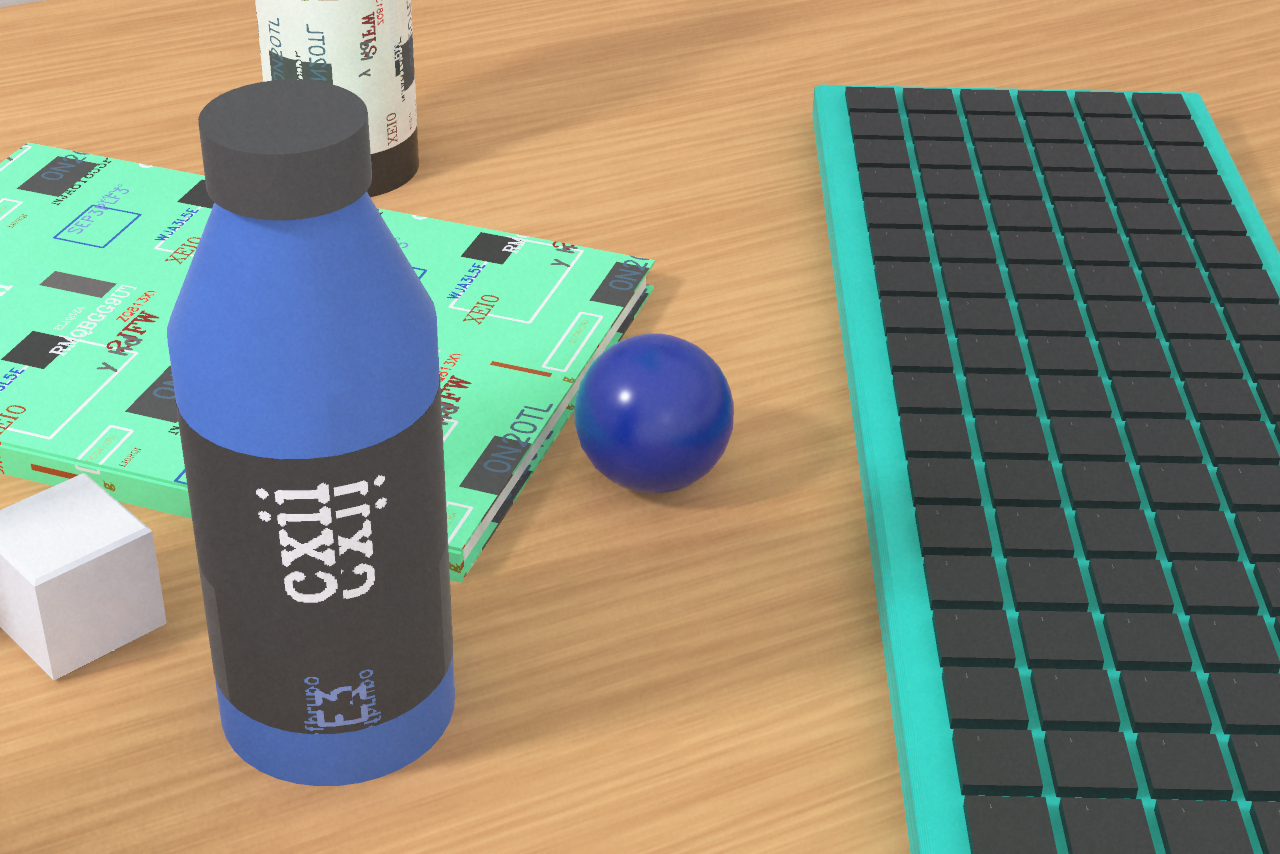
farther from camera: the keyboard located at 1064,462 or the spot at 1108,787? Answer in a sentence.
=> The keyboard located at 1064,462 is farther.
How far apart, point to point, are the keyboard located at 1064,462 and the bottle located at 313,446? A rough figure will do. Tell me briefly.
=> Somewhere around 203 millimeters.
The cube located at 76,576 or the bottle located at 313,446: which one is farther away from the camera? Answer in a sentence.
=> That would be the cube.
What depth does the camera see the ball located at 654,413 at? A rough figure will do. Answer in a sentence.
=> The ball located at 654,413 sits about 477 millimeters away.
please estimate depth for the spot at 457,510
A rough figure will do. Answer in a sentence.
=> That's 480 millimeters.
Report the depth value at the spot at 1184,433. A rough figure will do. Tell me briefly.
=> 499 millimeters from the camera.
Measure the straight-line distance from the ball located at 654,413 to the cube located at 76,576. A rough figure will do. Tell me briefly.
=> Approximately 138 millimeters.
Estimate the camera's range to the spot at 973,300. A rough figure will do. Tell me briefly.
=> Close to 549 millimeters.
